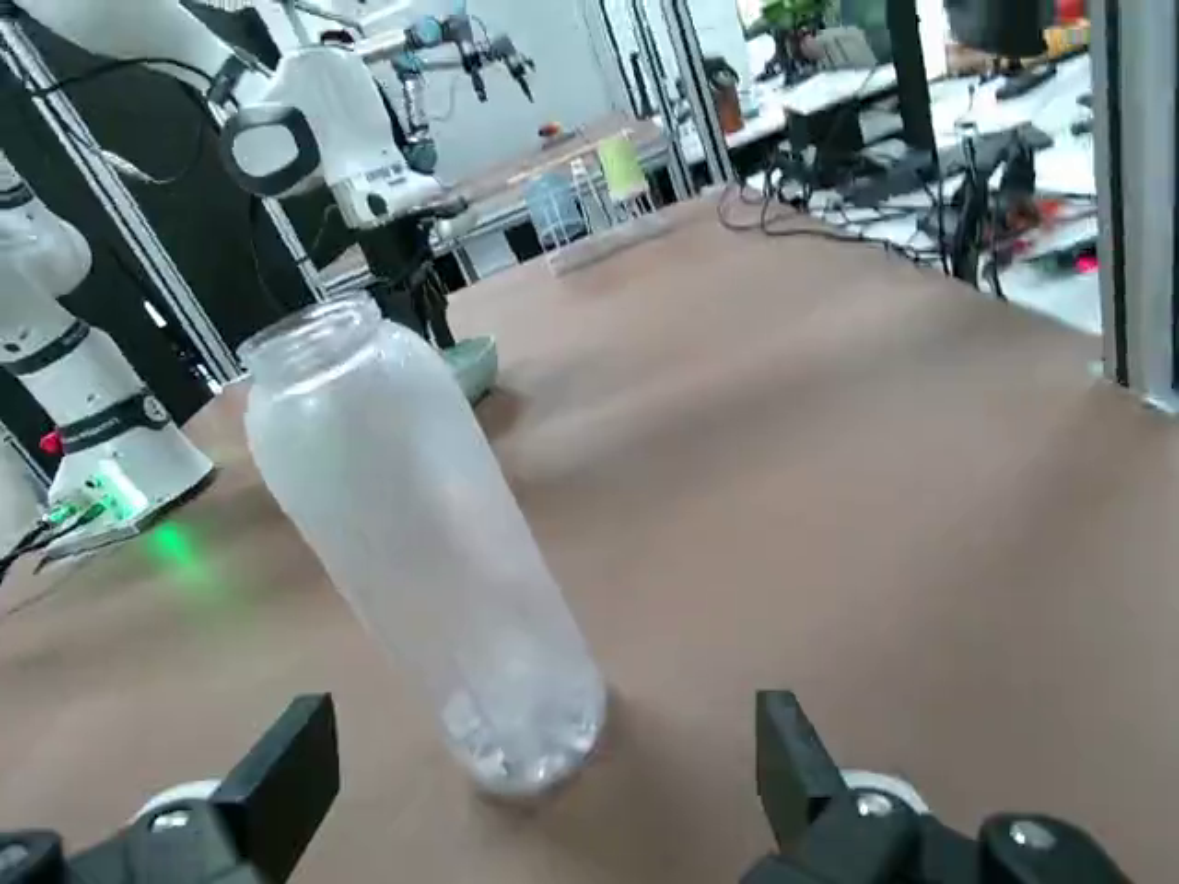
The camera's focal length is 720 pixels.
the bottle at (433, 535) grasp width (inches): 3.2
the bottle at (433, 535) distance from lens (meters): 0.285
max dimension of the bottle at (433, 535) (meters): 0.241
